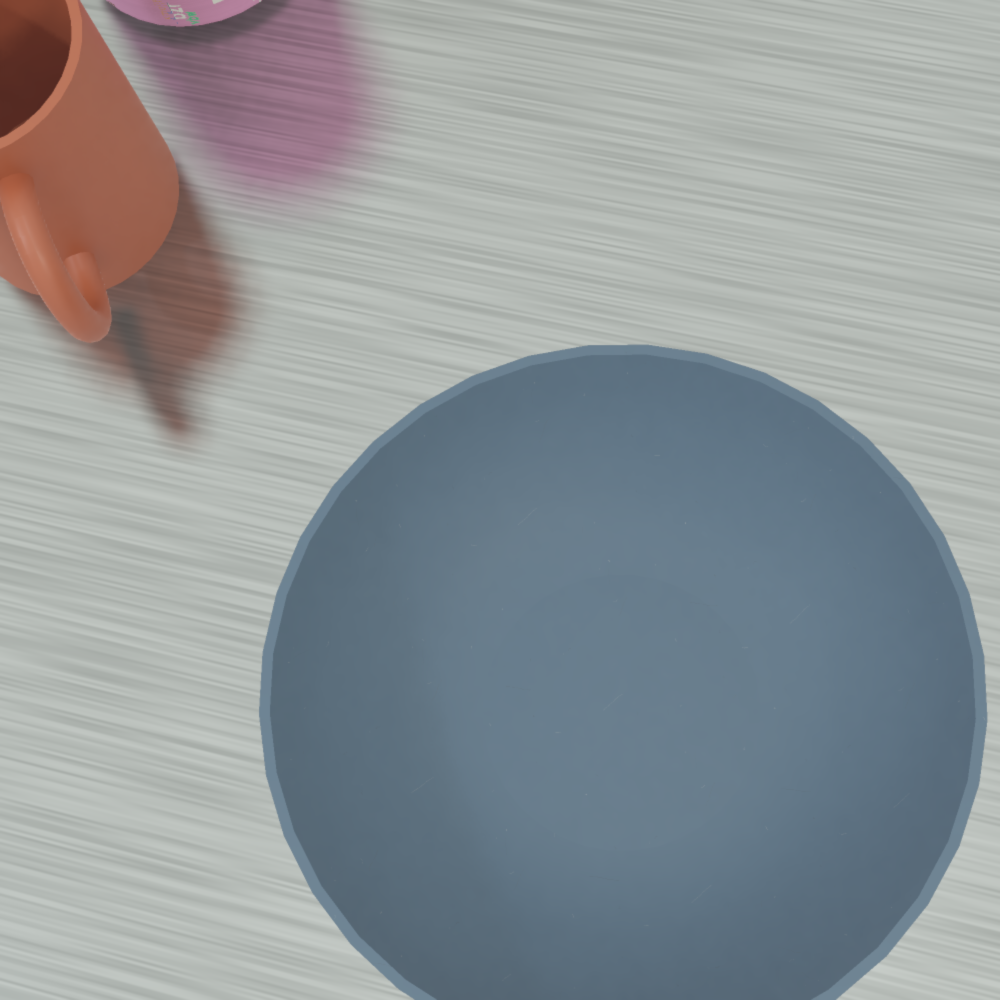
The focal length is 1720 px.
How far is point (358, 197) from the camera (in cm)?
55.4
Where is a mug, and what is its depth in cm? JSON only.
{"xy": [75, 165], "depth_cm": 48.9}
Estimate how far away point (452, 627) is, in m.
0.507
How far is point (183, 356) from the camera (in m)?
0.545
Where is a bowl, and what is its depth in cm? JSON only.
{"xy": [623, 689], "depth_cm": 50.0}
